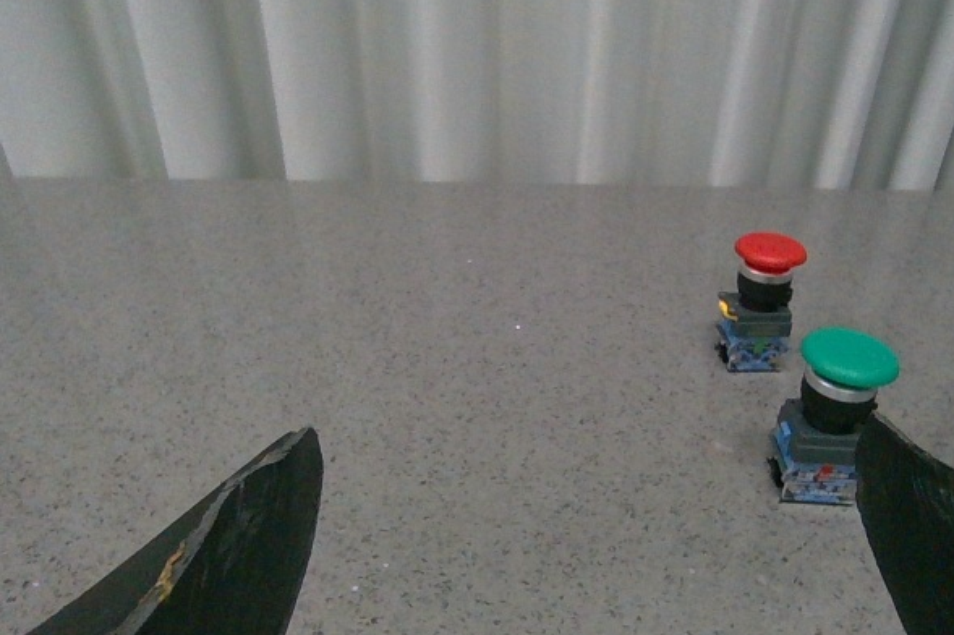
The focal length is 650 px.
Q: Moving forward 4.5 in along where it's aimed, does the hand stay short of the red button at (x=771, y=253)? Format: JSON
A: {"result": true}
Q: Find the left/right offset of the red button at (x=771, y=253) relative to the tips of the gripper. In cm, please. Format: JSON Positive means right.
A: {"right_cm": 12.9}
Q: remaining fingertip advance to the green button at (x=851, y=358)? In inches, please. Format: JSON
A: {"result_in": 5.5}
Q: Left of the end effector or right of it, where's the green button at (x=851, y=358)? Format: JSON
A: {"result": "right"}
